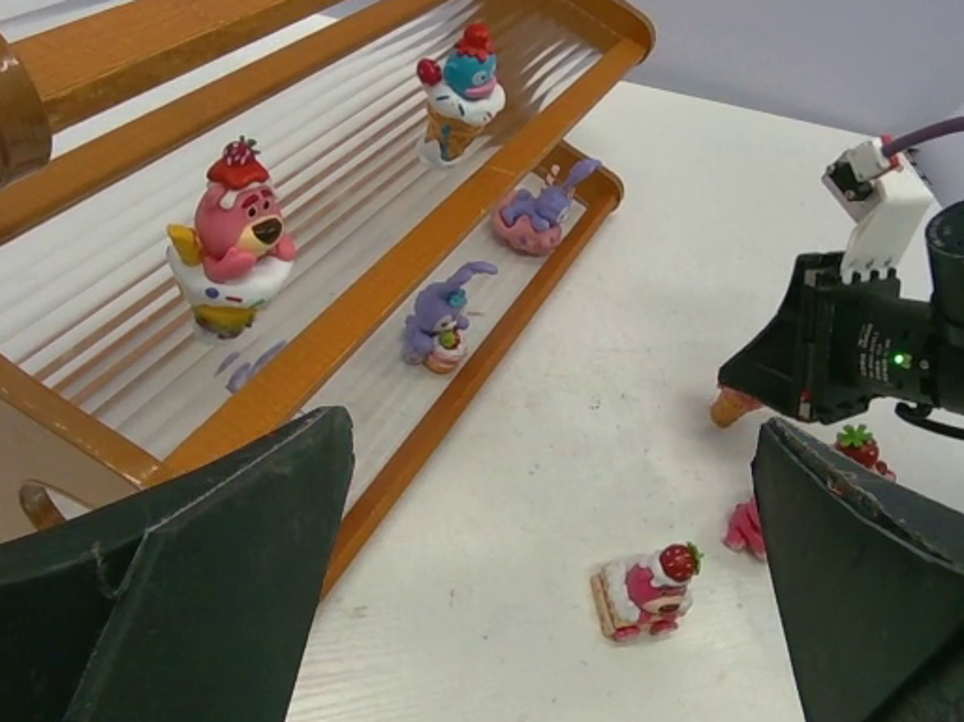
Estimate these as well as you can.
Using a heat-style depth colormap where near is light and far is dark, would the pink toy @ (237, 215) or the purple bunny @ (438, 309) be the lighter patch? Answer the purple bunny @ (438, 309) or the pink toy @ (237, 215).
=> the pink toy
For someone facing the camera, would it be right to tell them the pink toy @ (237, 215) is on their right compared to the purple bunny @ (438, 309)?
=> yes
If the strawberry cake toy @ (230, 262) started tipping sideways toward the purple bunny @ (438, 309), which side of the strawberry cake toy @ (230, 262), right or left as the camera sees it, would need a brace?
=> right
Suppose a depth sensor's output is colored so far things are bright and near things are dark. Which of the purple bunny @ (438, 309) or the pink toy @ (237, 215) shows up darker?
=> the pink toy
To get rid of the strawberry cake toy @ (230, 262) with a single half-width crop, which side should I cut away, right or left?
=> left
